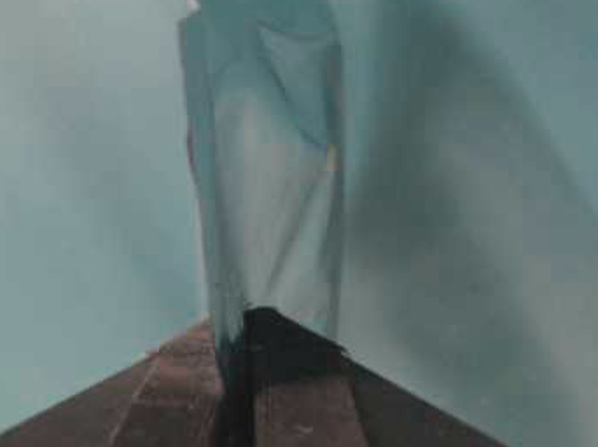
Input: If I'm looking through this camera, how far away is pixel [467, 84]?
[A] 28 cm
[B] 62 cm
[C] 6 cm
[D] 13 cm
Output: [A] 28 cm
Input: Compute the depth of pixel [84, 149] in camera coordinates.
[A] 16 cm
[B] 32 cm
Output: [B] 32 cm
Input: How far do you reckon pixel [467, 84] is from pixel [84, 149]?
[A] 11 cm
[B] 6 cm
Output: [A] 11 cm
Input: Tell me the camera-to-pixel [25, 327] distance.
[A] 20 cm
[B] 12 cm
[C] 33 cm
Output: [C] 33 cm
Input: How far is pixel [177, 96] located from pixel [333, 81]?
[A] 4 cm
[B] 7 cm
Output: [A] 4 cm
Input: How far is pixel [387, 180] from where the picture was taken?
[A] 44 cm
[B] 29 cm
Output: [B] 29 cm
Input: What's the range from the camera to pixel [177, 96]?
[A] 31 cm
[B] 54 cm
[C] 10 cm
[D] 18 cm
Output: [A] 31 cm
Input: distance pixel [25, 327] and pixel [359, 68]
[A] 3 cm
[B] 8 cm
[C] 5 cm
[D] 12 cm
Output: [D] 12 cm
